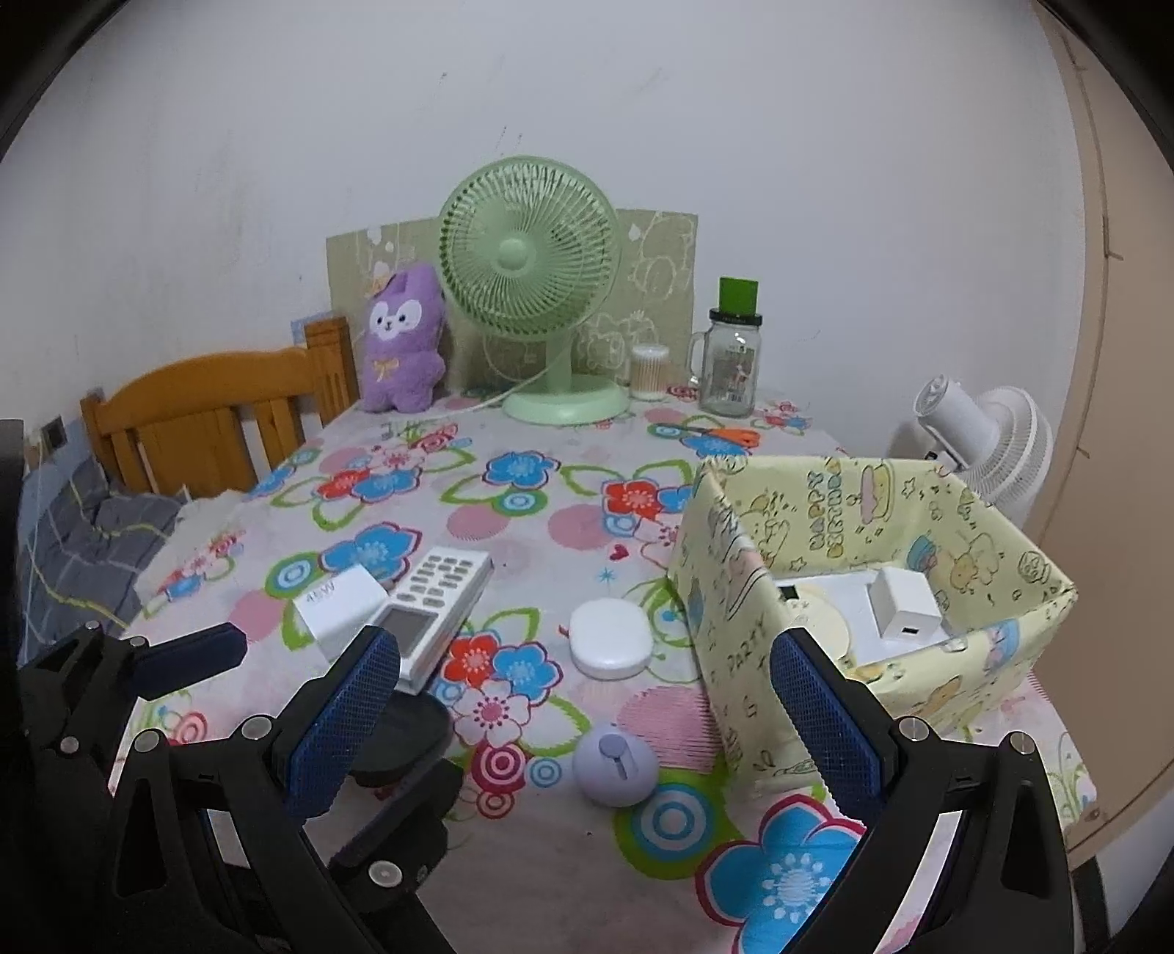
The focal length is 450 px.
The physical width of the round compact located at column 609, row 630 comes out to 4.5 cm.
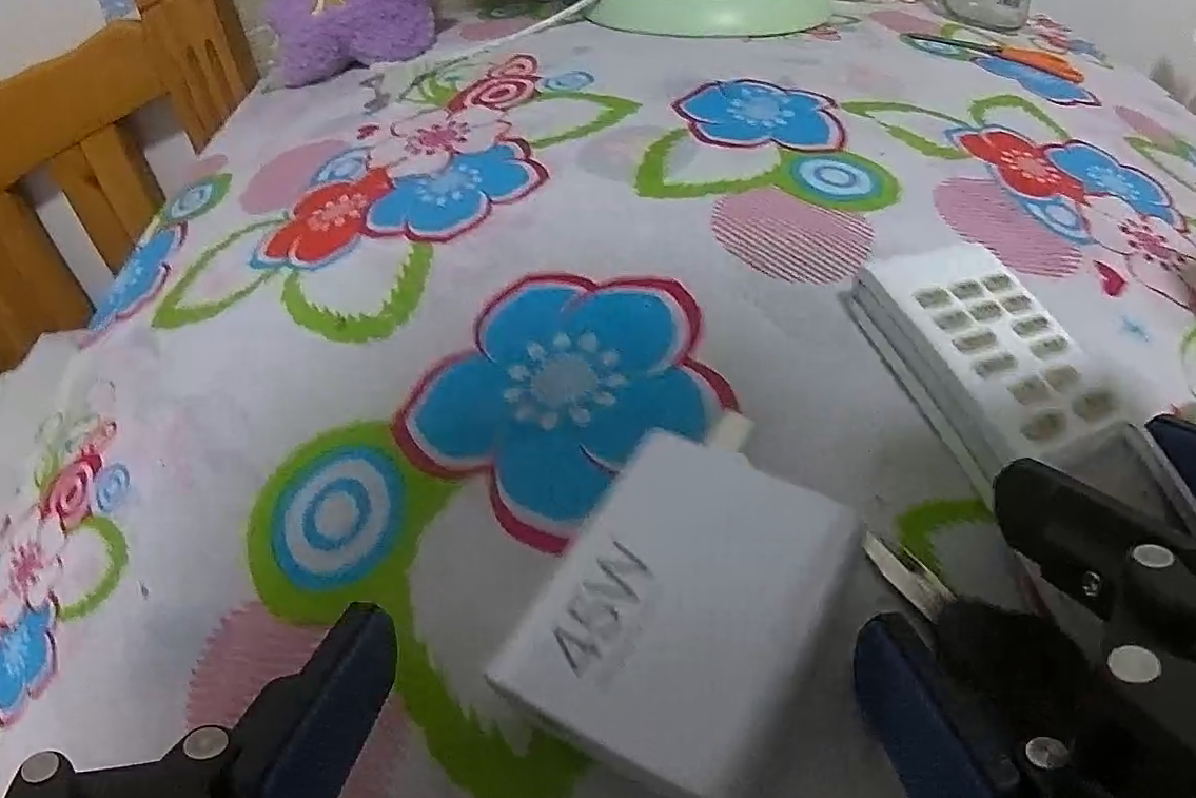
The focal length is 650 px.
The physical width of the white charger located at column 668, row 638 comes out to 4.3 cm.
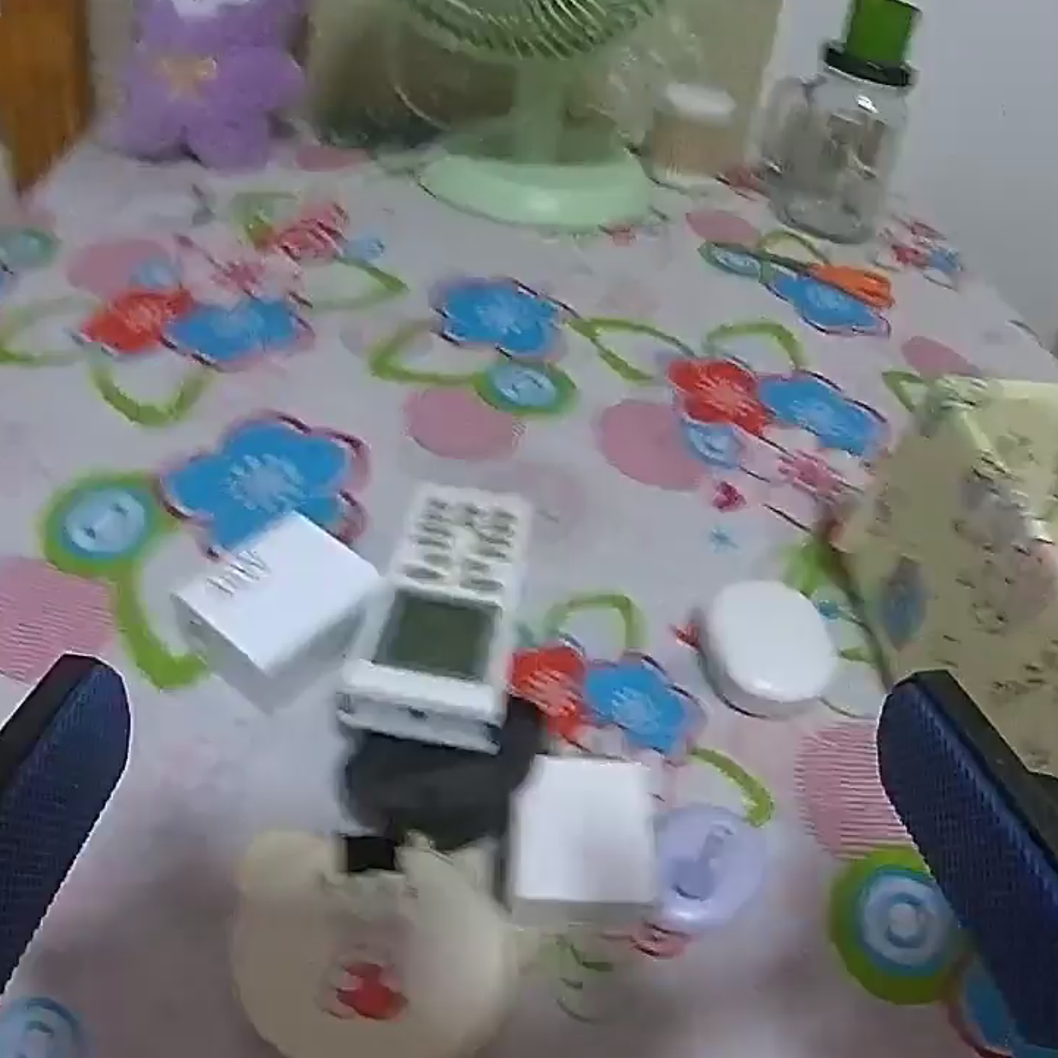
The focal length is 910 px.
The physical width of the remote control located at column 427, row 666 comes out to 4.4 cm.
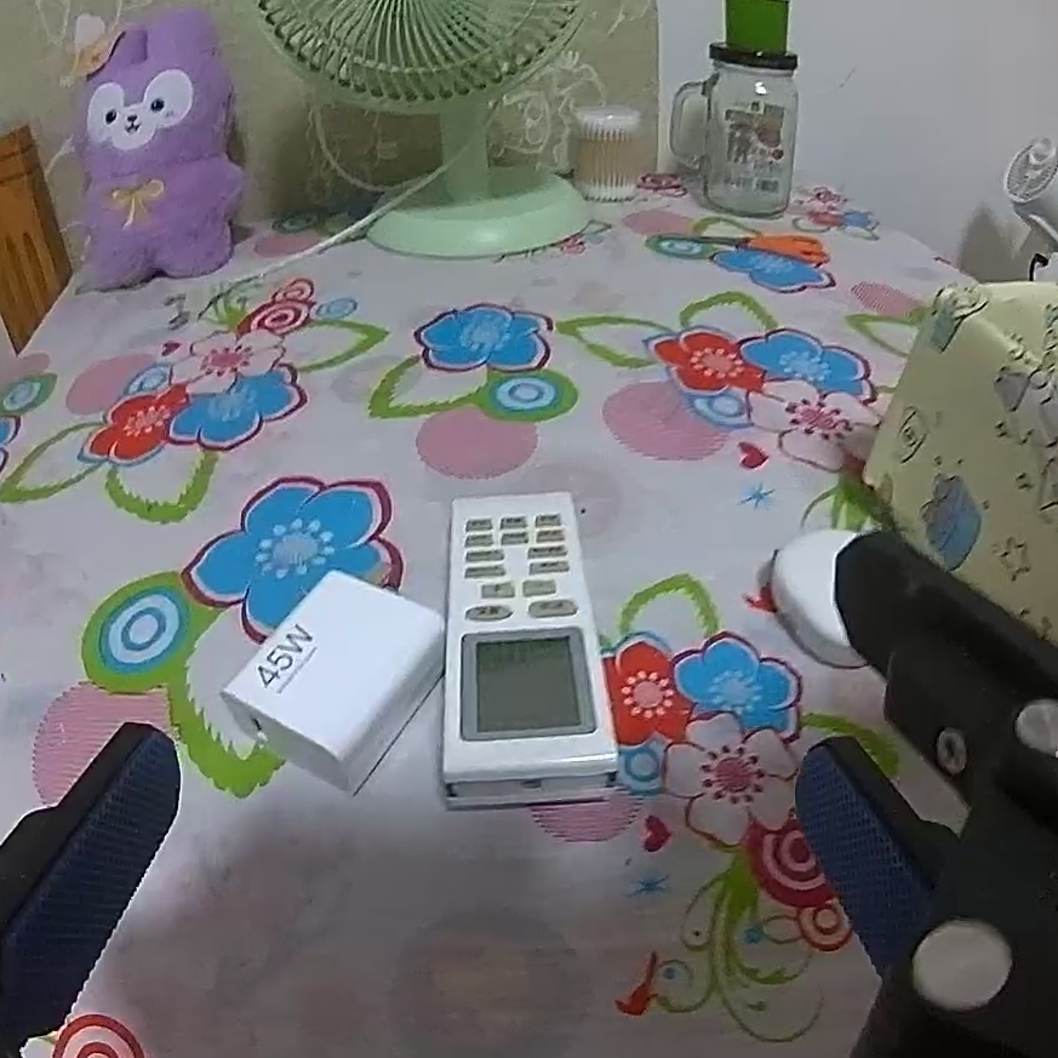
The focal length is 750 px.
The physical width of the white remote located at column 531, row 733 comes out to 4.3 cm.
